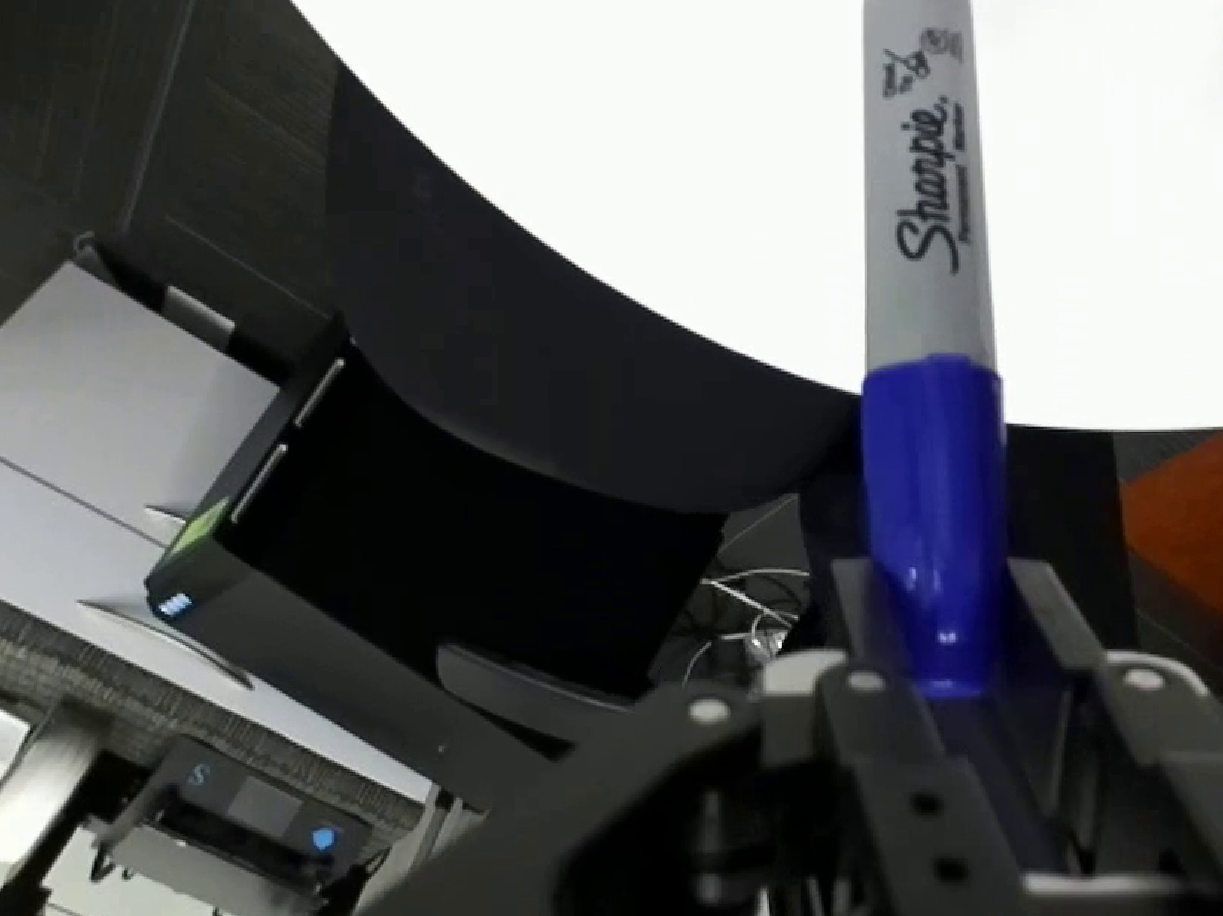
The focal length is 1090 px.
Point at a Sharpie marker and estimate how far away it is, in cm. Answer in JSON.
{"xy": [931, 387], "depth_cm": 16.9}
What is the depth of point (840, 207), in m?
0.398
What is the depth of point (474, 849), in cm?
9.8
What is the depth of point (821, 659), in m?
0.141
